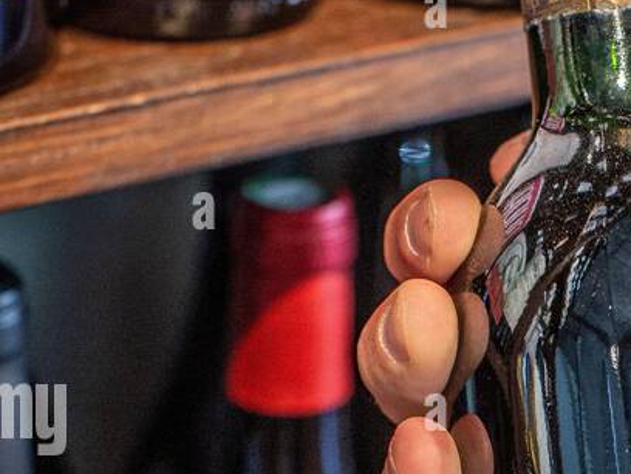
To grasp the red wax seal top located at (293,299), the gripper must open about 2.6 cm.
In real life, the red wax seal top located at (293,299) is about 5.3 cm long.
